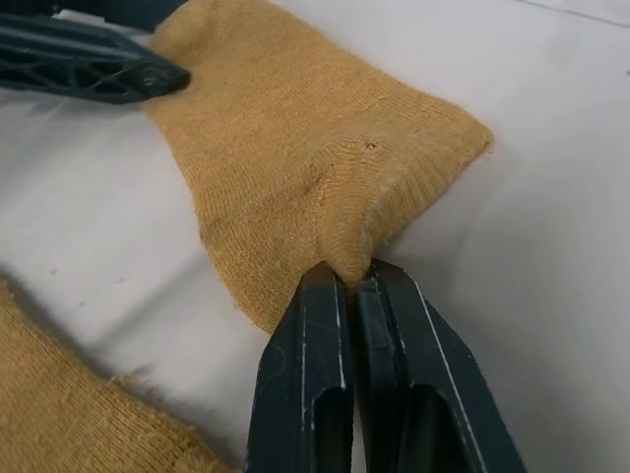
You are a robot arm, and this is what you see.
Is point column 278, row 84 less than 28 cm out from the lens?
Yes
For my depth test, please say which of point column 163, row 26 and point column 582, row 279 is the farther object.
Point column 163, row 26
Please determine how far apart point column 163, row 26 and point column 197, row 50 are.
2.7 cm
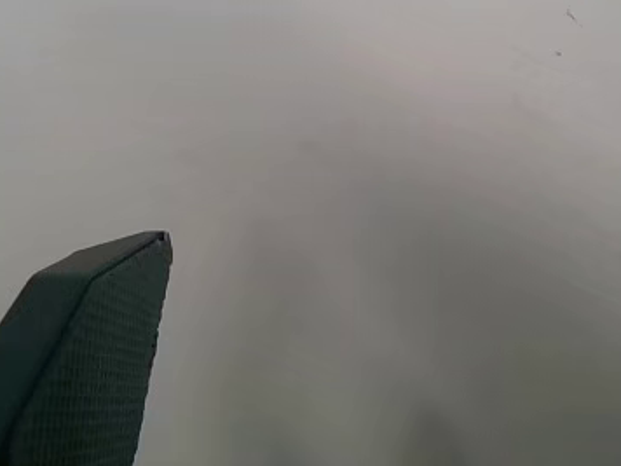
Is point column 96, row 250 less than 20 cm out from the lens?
Yes
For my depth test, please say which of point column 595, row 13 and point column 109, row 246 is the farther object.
Point column 595, row 13
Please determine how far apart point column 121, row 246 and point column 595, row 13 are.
19.0 cm
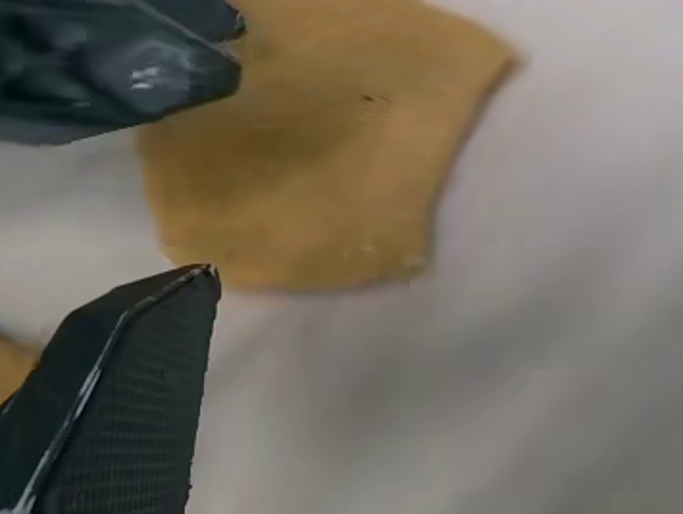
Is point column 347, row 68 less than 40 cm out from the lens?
Yes
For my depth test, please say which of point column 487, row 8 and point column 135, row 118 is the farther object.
Point column 487, row 8
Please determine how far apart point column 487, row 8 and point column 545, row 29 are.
1.7 cm
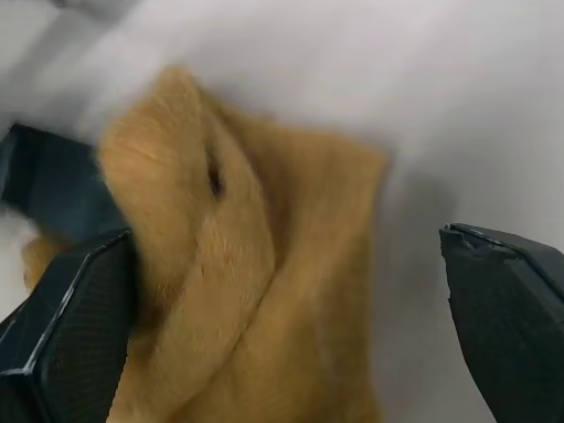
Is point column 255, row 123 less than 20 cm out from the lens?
Yes
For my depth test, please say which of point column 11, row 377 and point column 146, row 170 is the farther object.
Point column 146, row 170
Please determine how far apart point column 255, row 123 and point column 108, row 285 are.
5.6 cm
